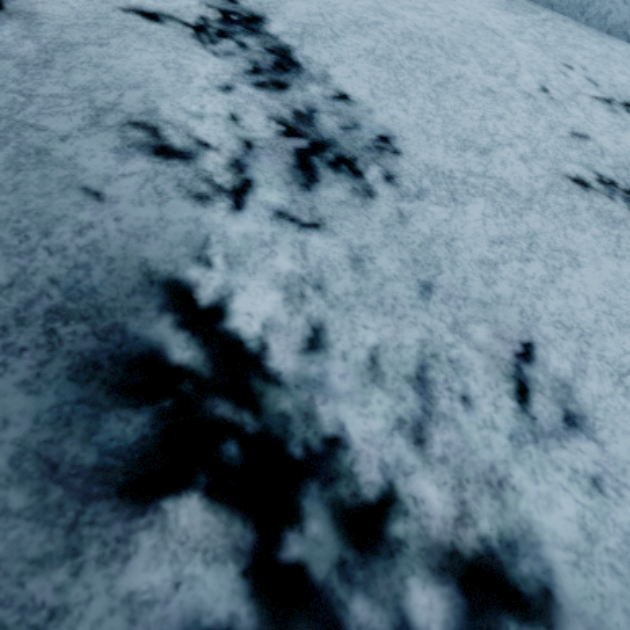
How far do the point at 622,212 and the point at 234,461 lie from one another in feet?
3.88

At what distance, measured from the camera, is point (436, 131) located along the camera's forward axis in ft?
4.23

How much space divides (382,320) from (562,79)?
1596mm

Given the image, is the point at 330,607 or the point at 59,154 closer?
the point at 330,607

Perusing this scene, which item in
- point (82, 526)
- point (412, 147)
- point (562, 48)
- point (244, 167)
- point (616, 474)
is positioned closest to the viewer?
point (82, 526)

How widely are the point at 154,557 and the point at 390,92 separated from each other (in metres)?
1.22

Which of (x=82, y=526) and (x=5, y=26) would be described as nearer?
(x=82, y=526)

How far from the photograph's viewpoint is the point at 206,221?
0.78 meters

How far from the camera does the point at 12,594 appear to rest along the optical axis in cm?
46

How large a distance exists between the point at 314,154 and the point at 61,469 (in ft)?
2.41

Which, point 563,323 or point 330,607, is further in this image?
point 563,323

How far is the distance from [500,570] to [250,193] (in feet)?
2.07

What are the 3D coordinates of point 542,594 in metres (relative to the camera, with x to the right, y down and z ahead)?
(0.25, 0.31, 0.63)

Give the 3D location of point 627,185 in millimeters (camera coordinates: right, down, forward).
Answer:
(803, -341, 1473)

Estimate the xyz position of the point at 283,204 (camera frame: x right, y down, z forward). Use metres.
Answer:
(-0.06, -0.19, 0.88)

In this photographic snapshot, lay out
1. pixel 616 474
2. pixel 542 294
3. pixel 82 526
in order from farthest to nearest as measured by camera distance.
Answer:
pixel 542 294 → pixel 616 474 → pixel 82 526

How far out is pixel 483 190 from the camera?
1170mm

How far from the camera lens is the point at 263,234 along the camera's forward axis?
814 millimetres

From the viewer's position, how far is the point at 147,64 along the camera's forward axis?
1.00 metres

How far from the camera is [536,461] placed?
0.74m

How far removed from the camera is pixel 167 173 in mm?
820

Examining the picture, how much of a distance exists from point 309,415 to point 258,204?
1.24 feet

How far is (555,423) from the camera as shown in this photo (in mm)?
800
